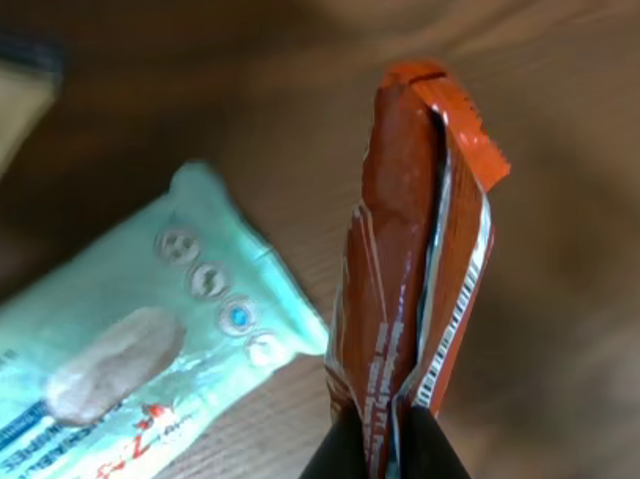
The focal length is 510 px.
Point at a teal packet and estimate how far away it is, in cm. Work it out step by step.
Position in the image: (180, 275)
Endpoints: (30, 289), (158, 471)
Apparent size = √((158 − 30)² + (471 − 289)²) = 223 px
Physical size ≈ 7.0 cm
Depth = focal length × physical size / apparent size = 510 × 7.0 / 223 = 16.0 cm
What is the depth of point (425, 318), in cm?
9.8
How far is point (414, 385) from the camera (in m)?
0.09
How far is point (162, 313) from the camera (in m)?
0.16
